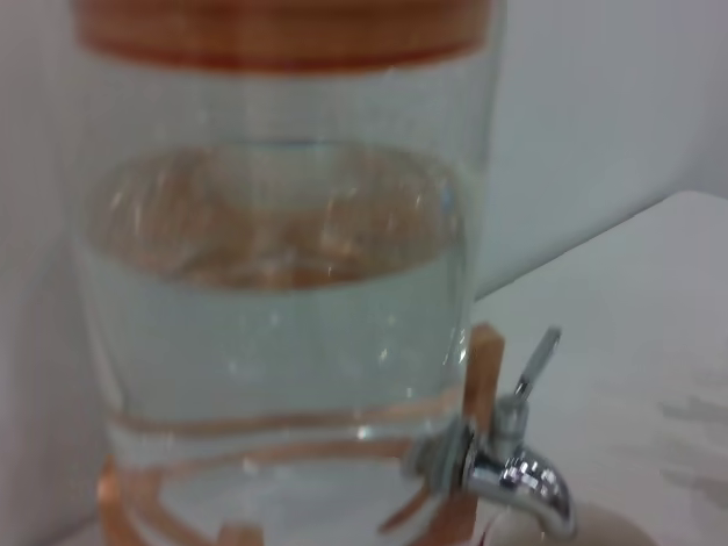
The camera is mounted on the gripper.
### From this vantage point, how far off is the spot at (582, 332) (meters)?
0.576 m

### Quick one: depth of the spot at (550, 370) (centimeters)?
53.1 cm

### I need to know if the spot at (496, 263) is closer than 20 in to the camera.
no

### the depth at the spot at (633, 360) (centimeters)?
54.5 cm

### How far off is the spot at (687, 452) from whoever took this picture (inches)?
18.0 in

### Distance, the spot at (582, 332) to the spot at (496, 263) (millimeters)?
106 mm

